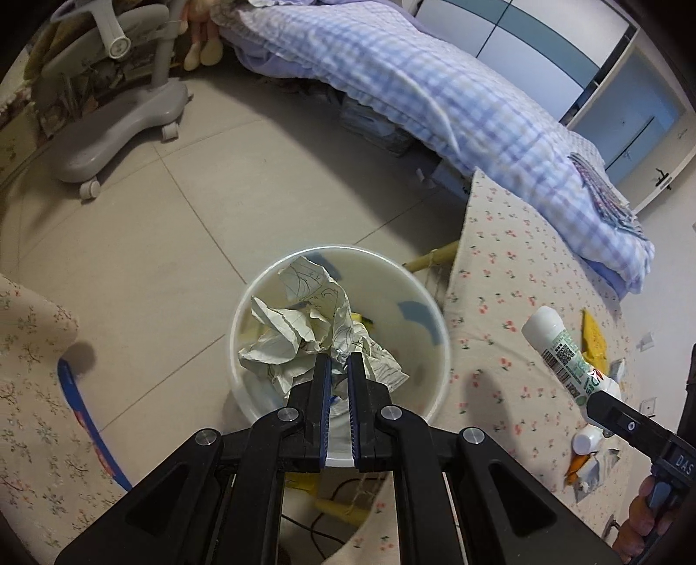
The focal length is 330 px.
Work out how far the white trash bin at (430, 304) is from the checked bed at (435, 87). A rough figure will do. 51 cm
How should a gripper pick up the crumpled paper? Pinch it gently and lift straight up.
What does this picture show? Black gripper jaws reach over a white bin holding crumpled paper in a bedroom, while another gripper on the right holds a white and green tube-like container.
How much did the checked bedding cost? The photo can't tell us its price.
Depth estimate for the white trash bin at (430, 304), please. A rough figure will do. 24 cm
